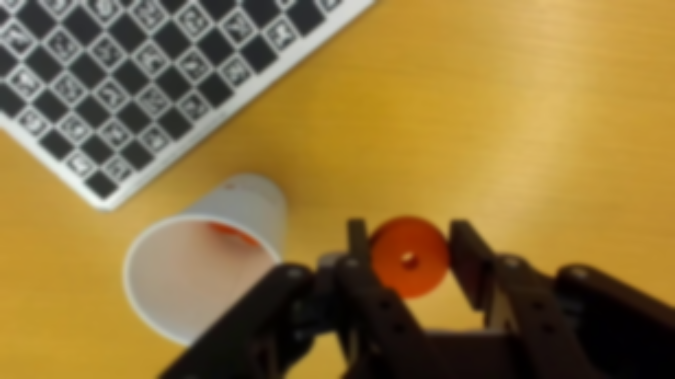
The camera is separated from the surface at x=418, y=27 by 0.259 m.
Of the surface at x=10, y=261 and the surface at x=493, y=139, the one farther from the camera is the surface at x=10, y=261.
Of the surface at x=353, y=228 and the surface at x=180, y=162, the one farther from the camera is the surface at x=180, y=162.
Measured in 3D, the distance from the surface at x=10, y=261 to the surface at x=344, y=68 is 0.330 m.
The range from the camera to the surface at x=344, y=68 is 0.270 m.
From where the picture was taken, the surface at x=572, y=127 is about 0.284 m away.
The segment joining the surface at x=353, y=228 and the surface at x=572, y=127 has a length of 0.219 m.
